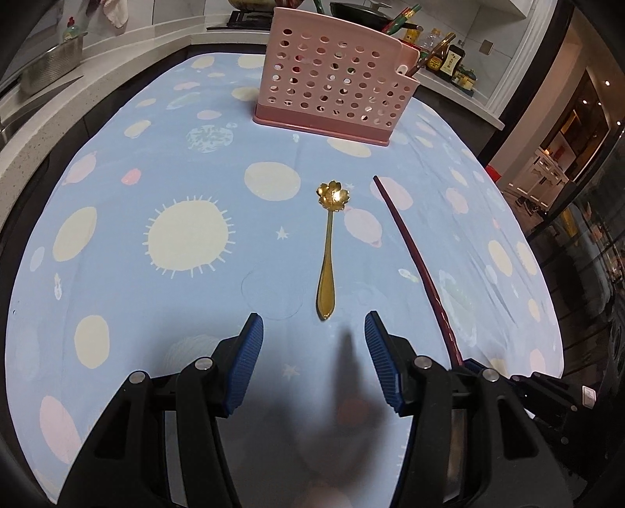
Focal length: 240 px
The distance between the lens and the point at (149, 250) is 13.9 centimetres.
Out of the point at (418, 64) and the point at (287, 230), closest to the camera is the point at (287, 230).
The camera sees the point at (283, 424) at a depth of 10.6 centimetres.
A straight line from the point at (258, 320) to the point at (283, 424) would be 6.2 centimetres long.
Of the point at (258, 320) and the point at (398, 307), nearest the camera position is the point at (258, 320).
In camera coordinates, the point at (142, 242) has a depth of 14.0 centimetres.
The Euclidean distance from the point at (149, 250) to the point at (142, 242) measures 1.0 centimetres.
